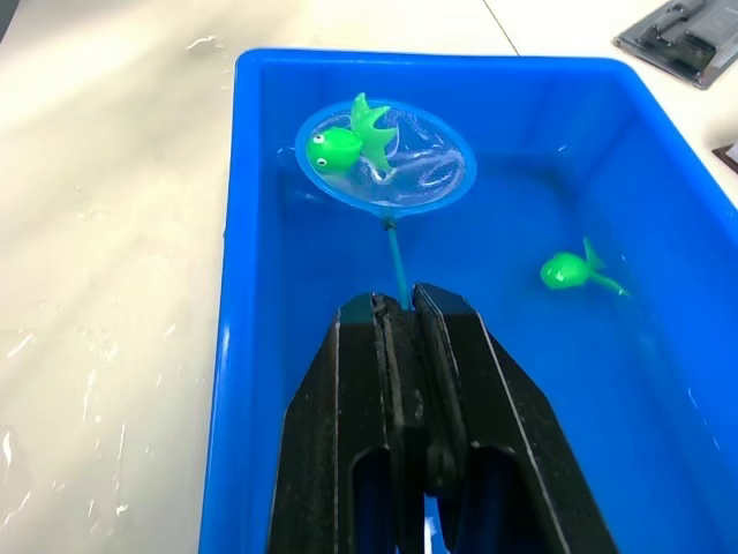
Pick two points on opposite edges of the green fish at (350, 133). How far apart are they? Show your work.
Physical size ≈ 3.3 cm
Endpoints: (317, 133), (396, 133)
Size in the image = 396 - 317 = 79 px
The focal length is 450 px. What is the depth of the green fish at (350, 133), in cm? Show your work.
Depth = focal length * physical size / size in the image = 450 * 3.3 / 79 = 18.8 cm
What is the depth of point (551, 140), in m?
0.258
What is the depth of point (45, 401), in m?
0.184
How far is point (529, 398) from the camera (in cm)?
6.1
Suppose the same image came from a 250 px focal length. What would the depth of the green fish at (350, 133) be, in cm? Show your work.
Depth = focal length * physical size / size in the image = 250 * 3.3 / 79 = 10.4 cm
